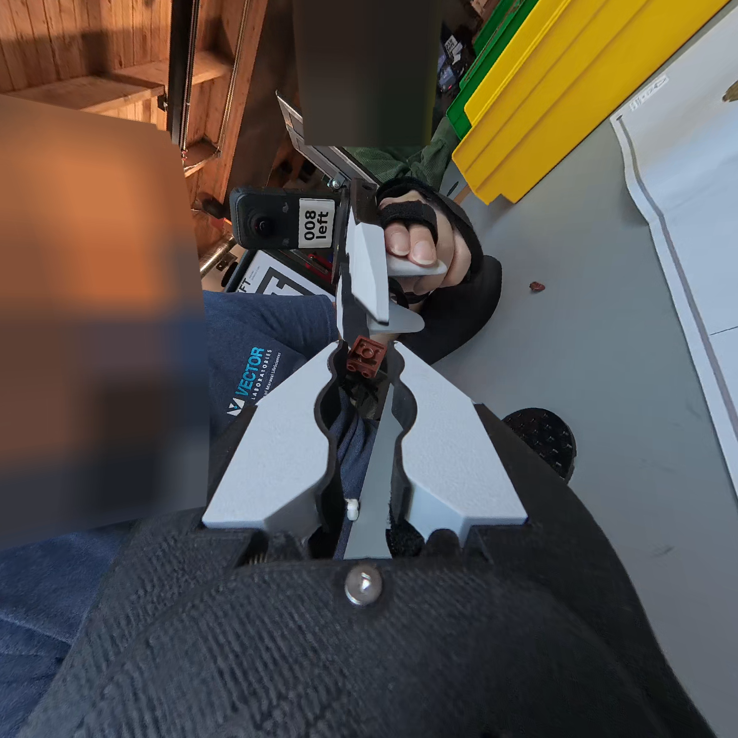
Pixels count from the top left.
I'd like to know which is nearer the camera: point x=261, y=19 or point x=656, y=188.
point x=656, y=188
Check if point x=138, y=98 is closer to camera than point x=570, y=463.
no
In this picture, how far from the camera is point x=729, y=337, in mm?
133
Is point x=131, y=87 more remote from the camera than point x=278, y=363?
yes
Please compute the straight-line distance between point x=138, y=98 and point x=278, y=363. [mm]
4187
